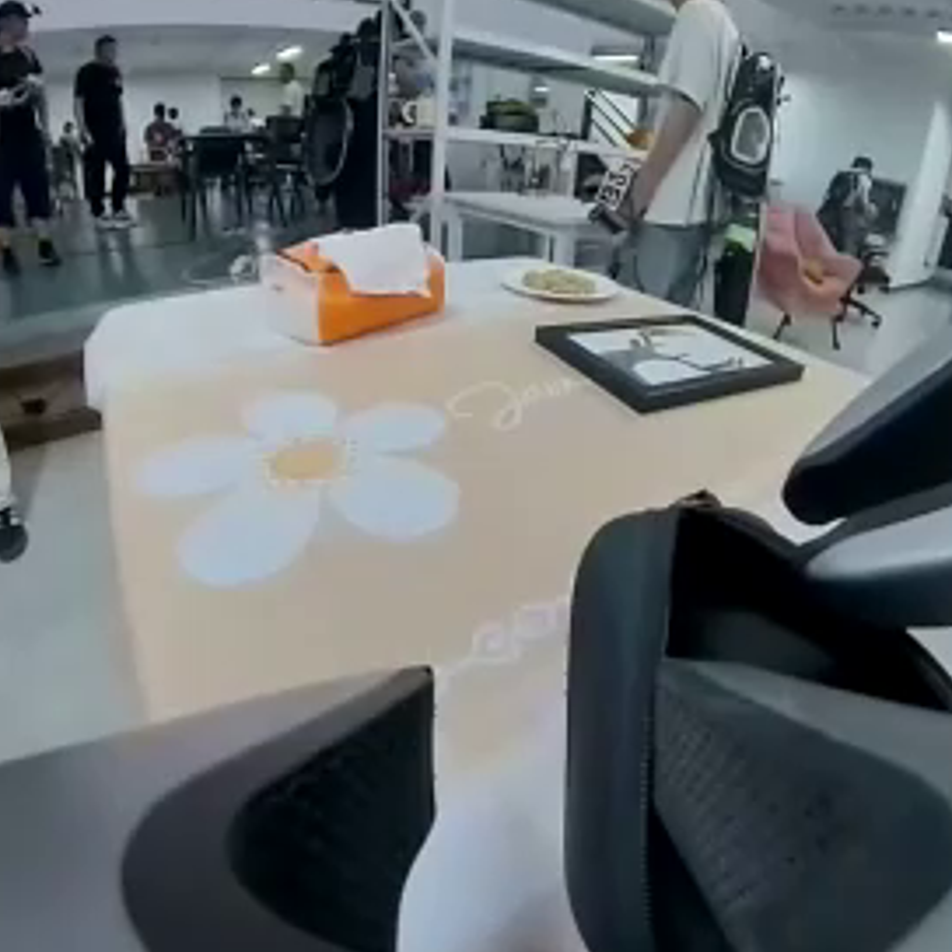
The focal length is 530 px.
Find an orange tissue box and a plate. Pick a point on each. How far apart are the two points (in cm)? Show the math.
Orange tissue box: at (313, 302), depth ~ 41.0 cm
Plate: at (600, 288), depth ~ 65.3 cm
Difference in the image plane ~ 27.0 cm
Depth difference = 65.3 - 41.0 = 24.3 cm
Total distance = sqrt(difference in the image plane**2 + depth difference**2) = sqrt(27.0**2 + 24.3**2) = 36.3 cm
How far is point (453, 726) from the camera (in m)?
0.159
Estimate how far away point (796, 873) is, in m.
0.055
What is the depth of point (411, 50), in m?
2.226
